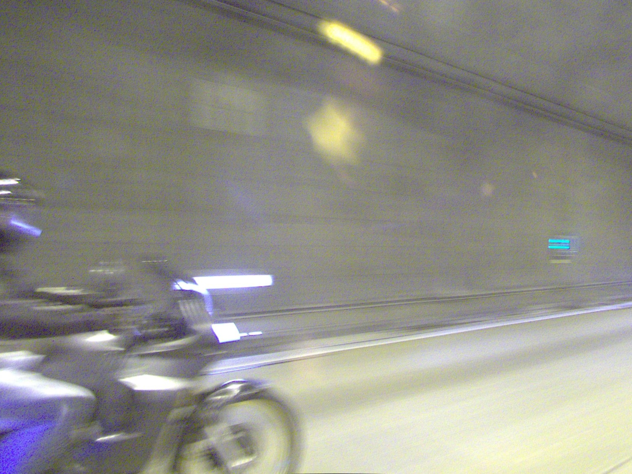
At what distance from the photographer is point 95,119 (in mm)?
5457

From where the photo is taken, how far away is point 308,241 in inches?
279

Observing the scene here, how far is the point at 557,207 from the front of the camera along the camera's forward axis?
11001 millimetres

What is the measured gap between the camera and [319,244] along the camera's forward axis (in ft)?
23.5

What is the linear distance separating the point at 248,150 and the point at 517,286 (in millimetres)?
8008

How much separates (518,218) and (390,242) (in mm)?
4421

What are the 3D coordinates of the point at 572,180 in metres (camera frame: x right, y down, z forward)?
(7.74, -1.63, 11.29)

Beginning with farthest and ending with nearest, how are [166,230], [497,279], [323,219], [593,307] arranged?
[497,279]
[593,307]
[323,219]
[166,230]

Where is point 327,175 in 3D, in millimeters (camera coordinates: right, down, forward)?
(222, -1088, 7195)

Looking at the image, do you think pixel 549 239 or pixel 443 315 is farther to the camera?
pixel 549 239

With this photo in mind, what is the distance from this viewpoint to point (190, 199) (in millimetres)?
6100

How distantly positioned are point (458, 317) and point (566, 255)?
6507 mm

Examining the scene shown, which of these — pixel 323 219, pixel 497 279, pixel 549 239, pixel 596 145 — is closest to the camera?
pixel 323 219

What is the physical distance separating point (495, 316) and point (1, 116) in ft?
26.7

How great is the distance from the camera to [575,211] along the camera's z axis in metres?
11.4

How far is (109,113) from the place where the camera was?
5.51m

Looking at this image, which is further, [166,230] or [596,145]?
[596,145]

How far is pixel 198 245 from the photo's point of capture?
6212mm

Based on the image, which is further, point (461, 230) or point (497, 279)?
point (497, 279)

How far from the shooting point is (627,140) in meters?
12.7

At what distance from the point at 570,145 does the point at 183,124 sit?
35.9 feet

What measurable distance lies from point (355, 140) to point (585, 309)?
612 cm

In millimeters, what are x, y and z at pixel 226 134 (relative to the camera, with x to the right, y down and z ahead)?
(-1412, -1566, 6306)
